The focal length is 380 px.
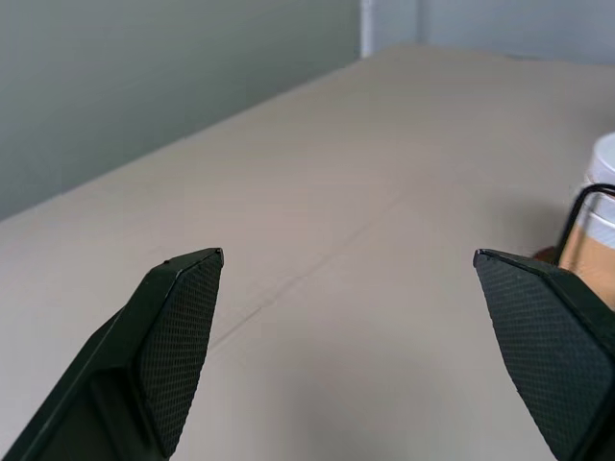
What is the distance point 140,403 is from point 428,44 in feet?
3.51

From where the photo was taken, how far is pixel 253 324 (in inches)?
13.48

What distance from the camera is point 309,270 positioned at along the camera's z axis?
0.39m

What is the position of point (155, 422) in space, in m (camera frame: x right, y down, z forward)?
(-0.026, 0.032, 0.064)

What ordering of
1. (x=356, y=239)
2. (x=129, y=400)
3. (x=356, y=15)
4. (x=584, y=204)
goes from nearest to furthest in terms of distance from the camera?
(x=129, y=400) < (x=584, y=204) < (x=356, y=239) < (x=356, y=15)

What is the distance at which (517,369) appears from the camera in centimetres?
8.3

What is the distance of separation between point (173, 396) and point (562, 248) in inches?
12.07

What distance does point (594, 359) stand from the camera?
0.199 feet

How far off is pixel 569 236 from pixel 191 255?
11.31 inches

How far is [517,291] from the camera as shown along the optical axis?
0.271 feet

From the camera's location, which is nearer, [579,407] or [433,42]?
[579,407]

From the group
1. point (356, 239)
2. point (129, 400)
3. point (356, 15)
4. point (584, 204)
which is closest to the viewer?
point (129, 400)

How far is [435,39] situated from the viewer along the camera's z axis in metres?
0.94

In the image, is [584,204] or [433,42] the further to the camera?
[433,42]

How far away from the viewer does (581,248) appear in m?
0.27

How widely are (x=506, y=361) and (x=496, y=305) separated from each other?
0.01 metres

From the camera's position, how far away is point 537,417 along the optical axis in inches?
2.97

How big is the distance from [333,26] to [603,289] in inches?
33.84

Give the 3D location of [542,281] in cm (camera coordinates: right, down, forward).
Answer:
(4.6, 1.0, 7.4)

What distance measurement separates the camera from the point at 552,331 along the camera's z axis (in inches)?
2.79

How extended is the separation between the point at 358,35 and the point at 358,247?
777 millimetres

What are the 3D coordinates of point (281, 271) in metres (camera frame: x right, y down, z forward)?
(-0.027, 0.040, 0.391)
